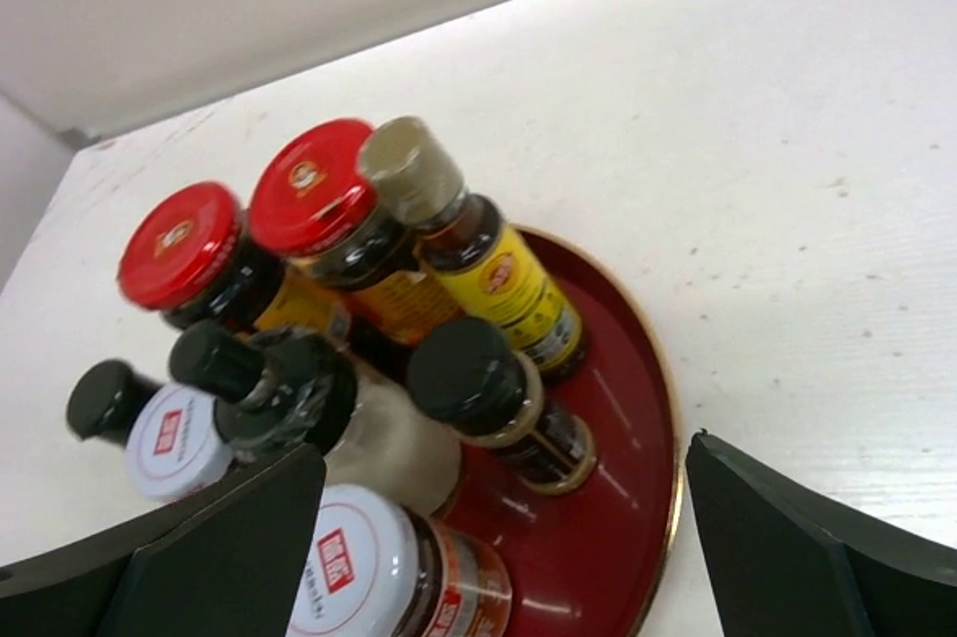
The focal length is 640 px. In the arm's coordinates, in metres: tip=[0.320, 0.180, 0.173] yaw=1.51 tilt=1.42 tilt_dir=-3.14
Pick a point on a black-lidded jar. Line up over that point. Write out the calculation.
Black-lidded jar: pixel (468, 382)
Where the gripper would land: (649, 572)
Offset right in the picture ≈ -0.034 m
Offset up in the picture ≈ 0.050 m
Picture right, in the arm's axes = (cos(yaw), sin(yaw)) = (cos(1.51), sin(1.51)) = (0.061, 0.998)
Picture up, in the arm's axes = (-sin(yaw), cos(yaw)) = (-0.998, 0.061)
Move = offset right * picture right + offset up * picture up = -0.034 * (0.061, 0.998) + 0.050 * (-0.998, 0.061) = (-0.052, -0.031) m
Target = tip + move = (0.320, 0.180) + (-0.052, -0.031) = (0.268, 0.149) m
Distance to move = sqrt((-0.052)^2 + (-0.031)^2) = 0.061 m
Lined up to begin with (within 0.02 m)? 0.061 >= 0.02, so no
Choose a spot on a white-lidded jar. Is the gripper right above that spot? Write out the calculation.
White-lidded jar: pixel (400, 593)
Where the gripper would land: (649, 572)
Offset right in the picture ≈ -0.067 m
Offset up in the picture ≈ -0.014 m
Picture right, in the arm's axes = (cos(yaw), sin(yaw)) = (cos(1.51), sin(1.51)) = (0.061, 0.998)
Picture up, in the arm's axes = (-sin(yaw), cos(yaw)) = (-0.998, 0.061)
Move = offset right * picture right + offset up * picture up = -0.067 * (0.061, 0.998) + (-0.014) * (-0.998, 0.061) = (0.010, -0.068) m
Target = tip + move = (0.320, 0.180) + (0.010, -0.068) = (0.330, 0.112) m
Distance to move = sqrt(0.010^2 + (-0.068)^2) = 0.069 m
Lined up (within 0.02 m)? 0.069 >= 0.02, so no
